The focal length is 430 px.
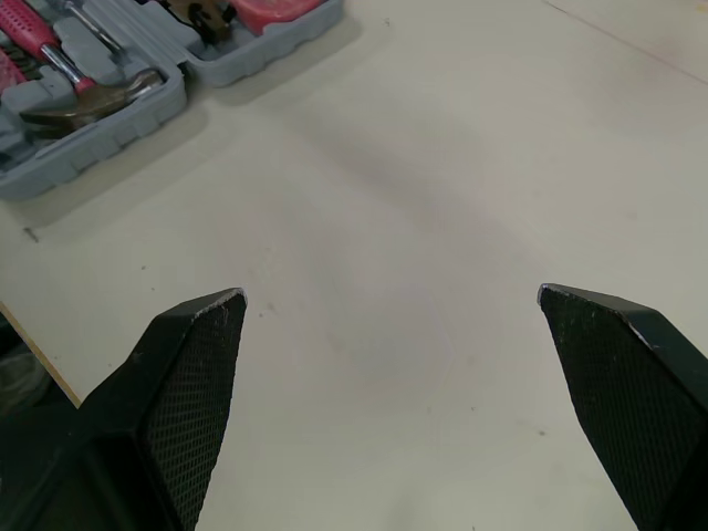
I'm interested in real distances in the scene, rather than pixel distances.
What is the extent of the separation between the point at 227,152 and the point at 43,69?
0.133 meters

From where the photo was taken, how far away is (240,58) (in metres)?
0.258

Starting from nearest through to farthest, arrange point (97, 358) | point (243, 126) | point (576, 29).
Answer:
point (97, 358)
point (243, 126)
point (576, 29)

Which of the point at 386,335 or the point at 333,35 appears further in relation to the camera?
the point at 333,35

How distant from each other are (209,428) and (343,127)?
205 millimetres

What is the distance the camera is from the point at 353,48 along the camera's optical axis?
27.4cm

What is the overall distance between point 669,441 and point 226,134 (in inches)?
9.50

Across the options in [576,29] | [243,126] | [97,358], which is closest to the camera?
[97,358]

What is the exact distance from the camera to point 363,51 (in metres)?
0.273

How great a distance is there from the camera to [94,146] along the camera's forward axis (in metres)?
0.234

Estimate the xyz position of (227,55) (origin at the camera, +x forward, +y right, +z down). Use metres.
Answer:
(0.256, -0.073, -0.130)

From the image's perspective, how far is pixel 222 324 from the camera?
88 mm

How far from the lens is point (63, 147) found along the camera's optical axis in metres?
0.230

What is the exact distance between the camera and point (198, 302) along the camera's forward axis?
0.086 m

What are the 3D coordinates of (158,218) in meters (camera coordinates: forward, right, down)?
(0.225, -0.099, -0.029)

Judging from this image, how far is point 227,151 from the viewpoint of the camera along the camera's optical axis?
0.242m

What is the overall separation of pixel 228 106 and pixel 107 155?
0.236 feet

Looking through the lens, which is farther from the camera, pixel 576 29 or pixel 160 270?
pixel 576 29

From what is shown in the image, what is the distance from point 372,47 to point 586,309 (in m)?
0.246

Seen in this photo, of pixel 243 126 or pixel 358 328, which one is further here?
pixel 243 126

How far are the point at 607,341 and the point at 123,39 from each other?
1.011ft

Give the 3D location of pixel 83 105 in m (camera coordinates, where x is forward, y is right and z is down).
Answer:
(0.244, -0.150, -0.096)

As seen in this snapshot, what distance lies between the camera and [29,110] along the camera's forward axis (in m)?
0.241
